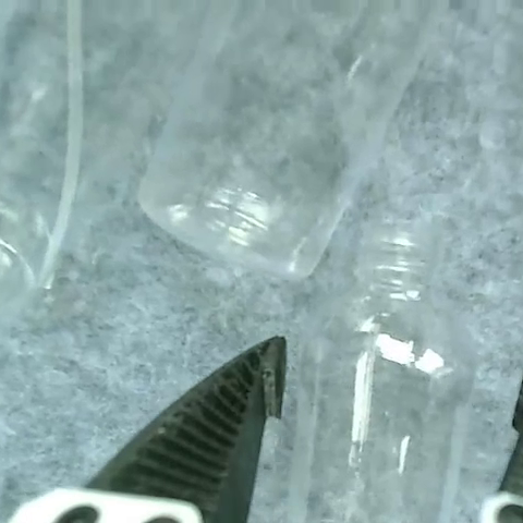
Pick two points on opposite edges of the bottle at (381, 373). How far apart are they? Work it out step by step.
True size ≈ 5.0 cm
Edge pixels: (300, 366), (472, 381)
Size in the image = √((472 - 300)² + (381 - 366)²) = 173 px
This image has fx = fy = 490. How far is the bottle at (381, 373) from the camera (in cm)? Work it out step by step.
Depth = focal length · true size / size in the image = 490 · 5.0 / 173 = 14.2 cm
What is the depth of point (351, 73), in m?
0.122
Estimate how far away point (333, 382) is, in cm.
14.0
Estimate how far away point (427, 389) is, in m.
0.142
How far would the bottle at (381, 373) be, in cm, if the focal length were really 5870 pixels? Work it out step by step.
Depth = focal length · true size / size in the image = 5870 · 5.0 / 173 = 169.7 cm
